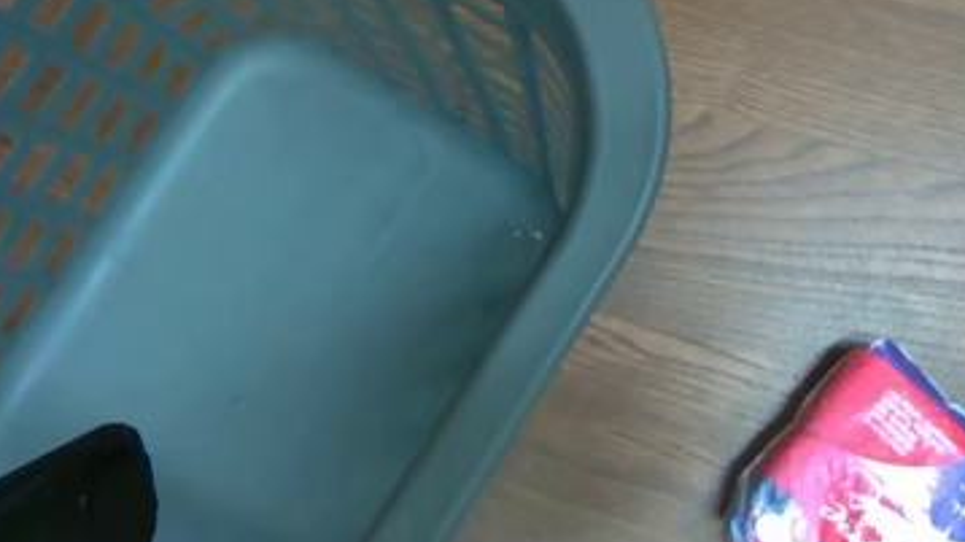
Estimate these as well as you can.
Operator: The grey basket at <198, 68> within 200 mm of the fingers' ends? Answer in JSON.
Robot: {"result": false}
